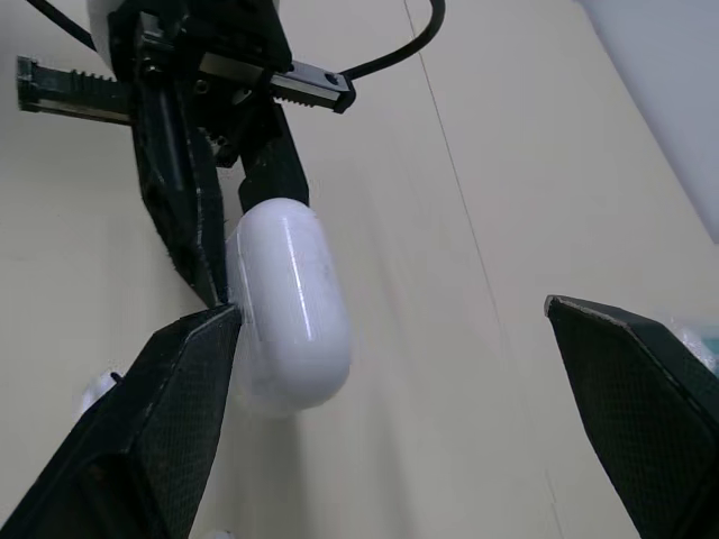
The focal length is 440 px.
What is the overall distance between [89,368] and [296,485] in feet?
0.350

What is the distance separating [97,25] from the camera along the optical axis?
137 mm

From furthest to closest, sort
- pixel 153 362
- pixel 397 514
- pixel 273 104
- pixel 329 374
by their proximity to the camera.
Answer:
pixel 397 514 → pixel 273 104 → pixel 329 374 → pixel 153 362

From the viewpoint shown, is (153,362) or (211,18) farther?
(211,18)

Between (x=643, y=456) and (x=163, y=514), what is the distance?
7.3cm

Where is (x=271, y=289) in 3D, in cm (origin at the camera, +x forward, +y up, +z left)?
(10.2, -0.4, 2.1)

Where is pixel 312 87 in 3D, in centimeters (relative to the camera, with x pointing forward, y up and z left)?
(16.0, 6.7, 1.8)

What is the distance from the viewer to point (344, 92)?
16.9 centimetres

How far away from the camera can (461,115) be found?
1.402ft

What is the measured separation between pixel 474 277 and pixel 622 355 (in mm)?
259

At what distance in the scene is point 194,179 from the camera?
114 mm

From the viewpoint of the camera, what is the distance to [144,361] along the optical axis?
0.224ft

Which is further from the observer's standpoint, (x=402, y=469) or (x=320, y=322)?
(x=402, y=469)

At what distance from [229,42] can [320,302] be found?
0.084 meters

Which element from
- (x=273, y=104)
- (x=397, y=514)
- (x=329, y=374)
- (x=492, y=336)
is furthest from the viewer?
(x=492, y=336)

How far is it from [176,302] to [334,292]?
14.1cm

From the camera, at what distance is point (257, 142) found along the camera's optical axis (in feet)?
0.526

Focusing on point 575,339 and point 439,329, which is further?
point 439,329

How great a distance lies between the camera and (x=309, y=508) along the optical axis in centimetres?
20.3

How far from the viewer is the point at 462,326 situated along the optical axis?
300 millimetres

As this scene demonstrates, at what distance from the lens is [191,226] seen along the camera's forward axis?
10.8 centimetres

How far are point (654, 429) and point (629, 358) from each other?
0.037 ft

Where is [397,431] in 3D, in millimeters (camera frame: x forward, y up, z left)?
(241, -88, -19)
